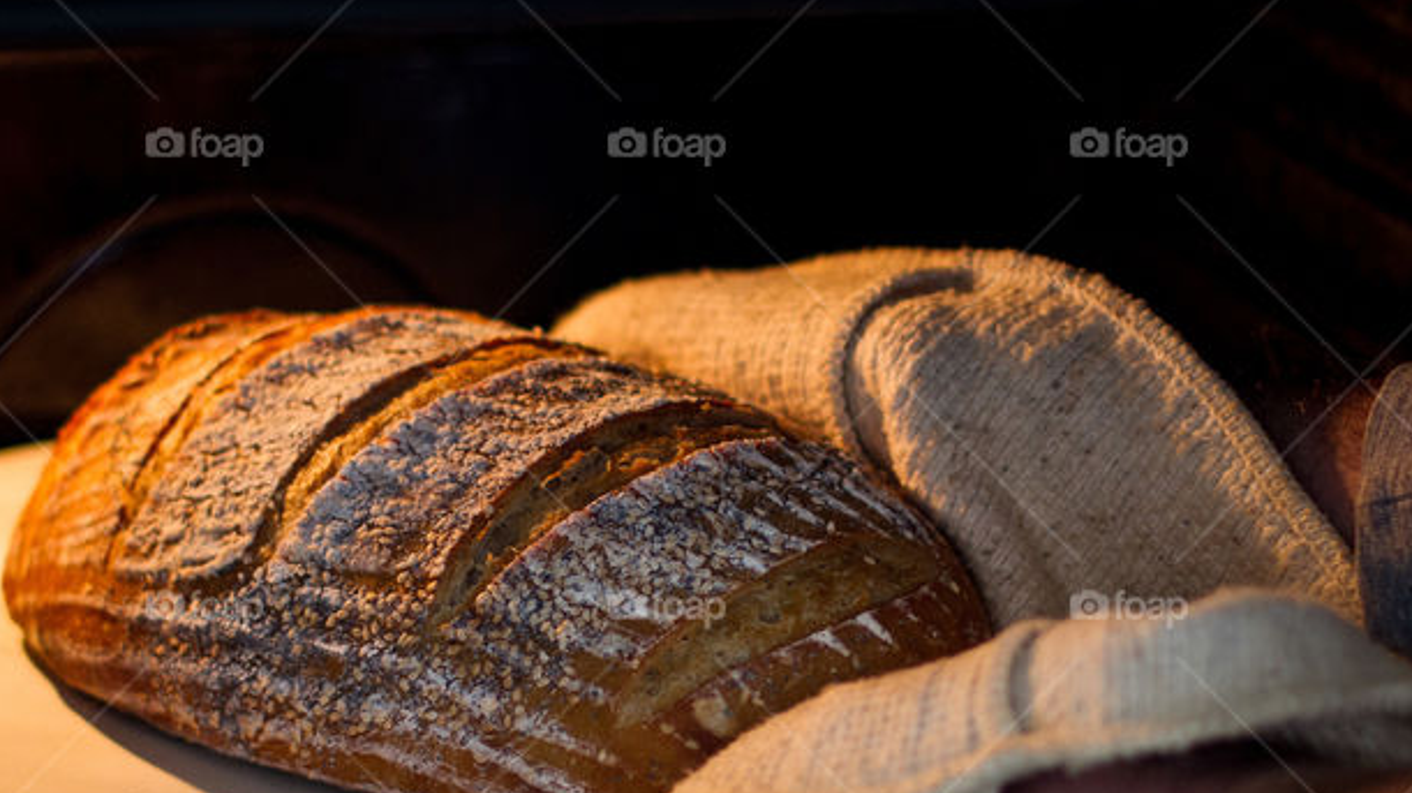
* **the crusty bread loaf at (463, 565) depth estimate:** 0.711 metres
